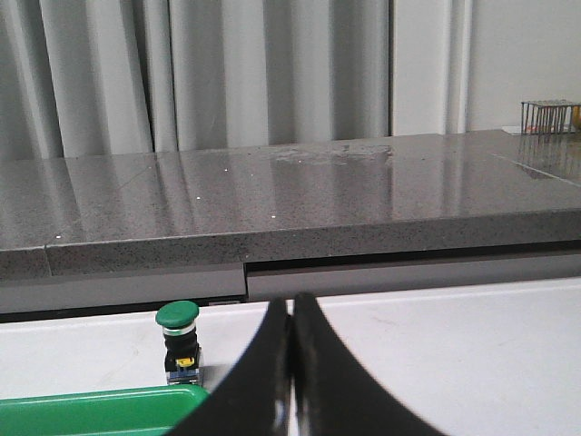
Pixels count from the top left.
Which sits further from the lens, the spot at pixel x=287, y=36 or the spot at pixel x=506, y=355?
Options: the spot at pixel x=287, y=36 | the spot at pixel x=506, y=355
the spot at pixel x=287, y=36
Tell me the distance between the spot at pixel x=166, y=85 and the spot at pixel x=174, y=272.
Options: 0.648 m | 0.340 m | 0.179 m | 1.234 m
0.648 m
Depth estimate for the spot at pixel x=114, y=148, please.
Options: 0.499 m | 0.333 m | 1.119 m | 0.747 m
1.119 m
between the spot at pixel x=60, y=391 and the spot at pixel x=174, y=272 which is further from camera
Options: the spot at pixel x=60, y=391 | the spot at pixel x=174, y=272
the spot at pixel x=174, y=272
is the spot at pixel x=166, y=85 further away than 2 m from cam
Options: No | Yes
No
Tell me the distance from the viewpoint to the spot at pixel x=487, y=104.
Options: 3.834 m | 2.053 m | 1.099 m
1.099 m
